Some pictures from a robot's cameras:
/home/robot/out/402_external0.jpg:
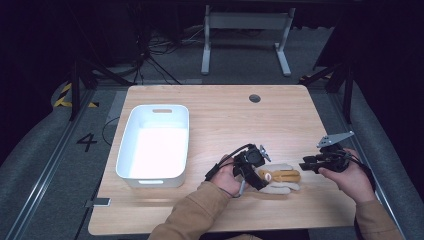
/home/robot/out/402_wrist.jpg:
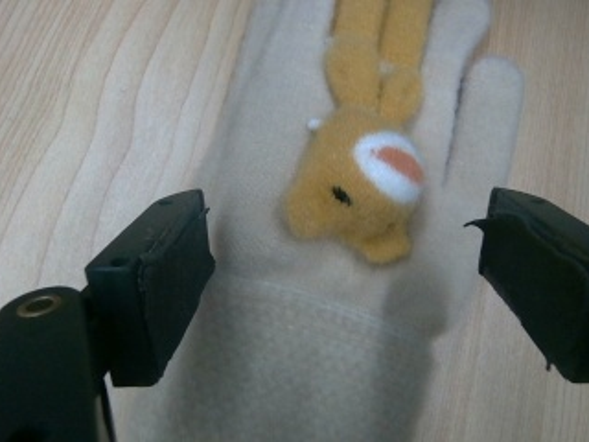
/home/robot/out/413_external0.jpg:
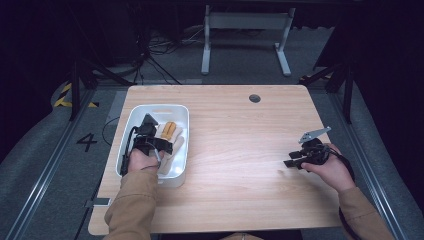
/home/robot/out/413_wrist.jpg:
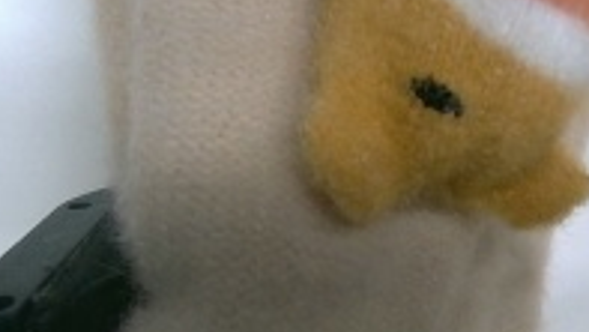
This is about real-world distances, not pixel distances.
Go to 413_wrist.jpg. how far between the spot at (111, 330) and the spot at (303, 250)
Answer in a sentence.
My estimate is 0.027 m.
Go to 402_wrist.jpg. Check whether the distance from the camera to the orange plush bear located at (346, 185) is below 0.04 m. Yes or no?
No.
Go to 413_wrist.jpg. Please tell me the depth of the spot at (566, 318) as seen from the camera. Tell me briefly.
Estimated at 0.145 m.
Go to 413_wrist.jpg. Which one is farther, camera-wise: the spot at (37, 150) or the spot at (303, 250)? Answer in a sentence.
The spot at (37, 150) is deeper.
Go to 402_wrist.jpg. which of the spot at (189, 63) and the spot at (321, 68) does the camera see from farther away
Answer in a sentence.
The more distant is the spot at (189, 63).
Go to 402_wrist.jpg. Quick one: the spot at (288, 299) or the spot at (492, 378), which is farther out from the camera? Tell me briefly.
The spot at (492, 378), I'd say.
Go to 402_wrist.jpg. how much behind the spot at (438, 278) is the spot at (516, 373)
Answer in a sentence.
Depth difference is 0.024 m.
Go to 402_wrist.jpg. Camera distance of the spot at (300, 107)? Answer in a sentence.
Its depth is about 0.126 m.
